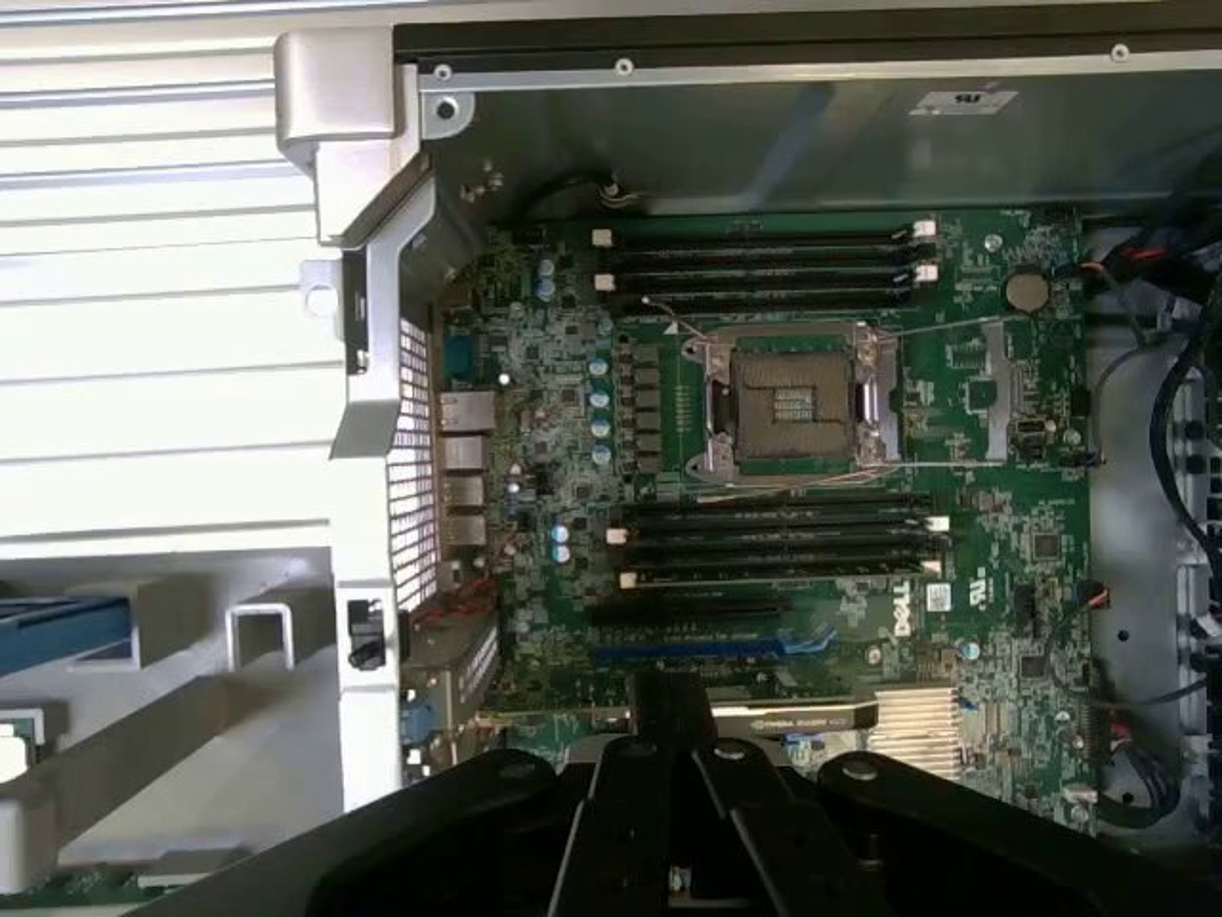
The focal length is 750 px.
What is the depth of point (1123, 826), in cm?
36.6
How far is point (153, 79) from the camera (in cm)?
37.2
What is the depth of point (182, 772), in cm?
37.1
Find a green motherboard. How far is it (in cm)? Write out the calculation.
Location: (787, 463)
Opposite edges: (483, 522), (1086, 519)
Span in the image = sqrt((1086 - 483)^2 + (522 - 519)^2) = 603 px
Real span: about 29.1 cm
Depth = focal length * real span / span in the image = 750 * 29.1 / 603 = 36.2 cm
